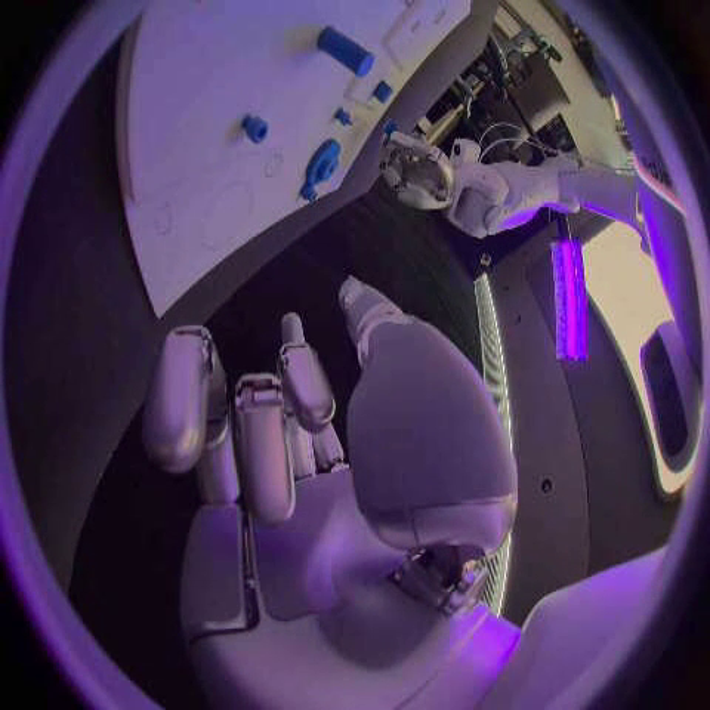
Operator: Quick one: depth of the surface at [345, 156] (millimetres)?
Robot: It's about 282 millimetres away.
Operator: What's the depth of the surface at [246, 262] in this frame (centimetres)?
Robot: Close to 27 centimetres.
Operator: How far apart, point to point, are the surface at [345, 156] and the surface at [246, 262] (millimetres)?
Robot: Looks like 223 millimetres.
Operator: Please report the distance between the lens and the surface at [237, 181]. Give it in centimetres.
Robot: 13 centimetres, roughly.
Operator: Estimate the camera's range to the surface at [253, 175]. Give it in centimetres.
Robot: Approximately 14 centimetres.
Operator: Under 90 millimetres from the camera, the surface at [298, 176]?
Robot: Nope.
